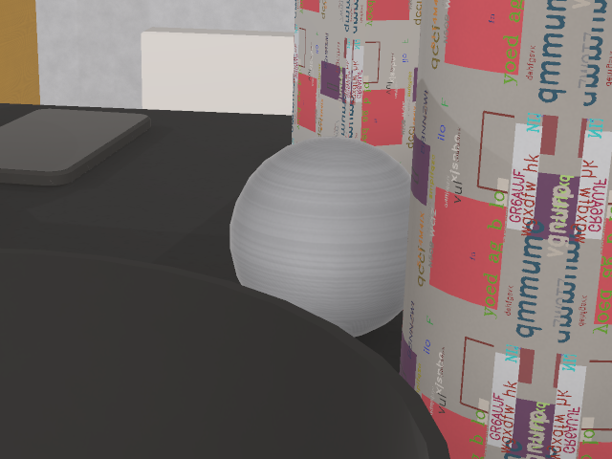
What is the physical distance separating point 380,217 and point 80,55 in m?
3.751

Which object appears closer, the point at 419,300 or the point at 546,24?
the point at 546,24

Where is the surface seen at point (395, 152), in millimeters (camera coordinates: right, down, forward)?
(47, -41, 555)

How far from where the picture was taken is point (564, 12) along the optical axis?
218 mm

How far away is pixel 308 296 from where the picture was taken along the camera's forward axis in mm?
320

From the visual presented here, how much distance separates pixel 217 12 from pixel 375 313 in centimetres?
354.6

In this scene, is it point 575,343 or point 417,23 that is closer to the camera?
point 575,343

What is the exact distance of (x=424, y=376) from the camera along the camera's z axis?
0.865ft

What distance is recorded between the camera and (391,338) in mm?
353

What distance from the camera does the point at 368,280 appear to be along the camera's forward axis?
0.318 metres

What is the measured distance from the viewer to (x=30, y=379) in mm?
227

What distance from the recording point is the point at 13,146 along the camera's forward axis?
571mm

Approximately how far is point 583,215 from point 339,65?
32.6 cm

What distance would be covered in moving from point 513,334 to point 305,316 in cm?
6.6

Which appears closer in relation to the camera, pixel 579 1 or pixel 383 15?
pixel 579 1

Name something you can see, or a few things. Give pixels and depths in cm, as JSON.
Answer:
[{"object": "ball", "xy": [326, 231], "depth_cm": 31.4}]

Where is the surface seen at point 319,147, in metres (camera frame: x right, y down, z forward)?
(0.004, -0.026, 0.330)

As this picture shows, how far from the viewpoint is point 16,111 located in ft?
2.319
